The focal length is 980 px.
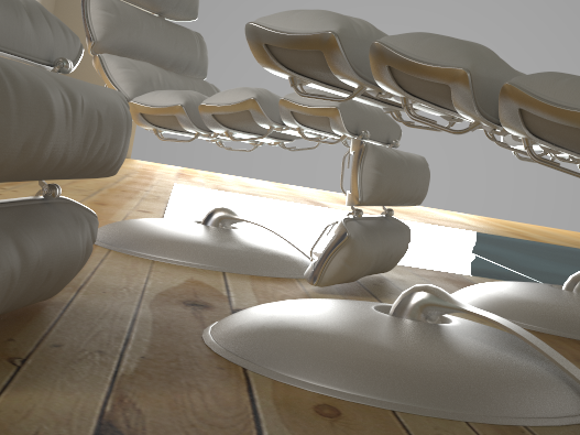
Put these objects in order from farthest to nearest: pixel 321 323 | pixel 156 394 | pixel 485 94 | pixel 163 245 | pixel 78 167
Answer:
pixel 163 245 → pixel 321 323 → pixel 78 167 → pixel 485 94 → pixel 156 394

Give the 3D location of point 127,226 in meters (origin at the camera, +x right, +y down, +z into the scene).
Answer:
(-0.34, 0.02, 2.13)

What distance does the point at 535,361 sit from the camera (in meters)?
1.22

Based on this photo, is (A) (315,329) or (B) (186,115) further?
(B) (186,115)

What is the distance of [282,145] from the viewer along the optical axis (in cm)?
235

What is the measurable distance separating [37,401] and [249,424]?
189mm

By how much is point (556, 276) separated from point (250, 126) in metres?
1.51

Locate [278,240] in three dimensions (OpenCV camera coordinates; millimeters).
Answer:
(-23, 51, 2220)

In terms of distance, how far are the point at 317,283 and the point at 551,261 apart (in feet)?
7.24

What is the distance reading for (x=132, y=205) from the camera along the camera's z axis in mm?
3226

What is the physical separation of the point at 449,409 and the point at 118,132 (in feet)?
1.73

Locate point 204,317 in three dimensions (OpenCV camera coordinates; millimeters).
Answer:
(-122, 142, 1438)

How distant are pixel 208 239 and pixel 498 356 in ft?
3.17

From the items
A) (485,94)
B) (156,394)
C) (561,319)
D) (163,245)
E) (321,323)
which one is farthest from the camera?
(163,245)

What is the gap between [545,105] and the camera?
0.96 m

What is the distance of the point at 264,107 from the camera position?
193cm

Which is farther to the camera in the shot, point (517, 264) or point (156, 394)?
point (517, 264)

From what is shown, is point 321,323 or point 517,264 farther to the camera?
point 517,264

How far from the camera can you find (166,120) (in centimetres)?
200

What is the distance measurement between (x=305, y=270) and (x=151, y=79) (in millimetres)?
516

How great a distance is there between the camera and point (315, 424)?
0.97m

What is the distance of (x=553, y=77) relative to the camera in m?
0.98

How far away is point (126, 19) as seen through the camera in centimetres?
208
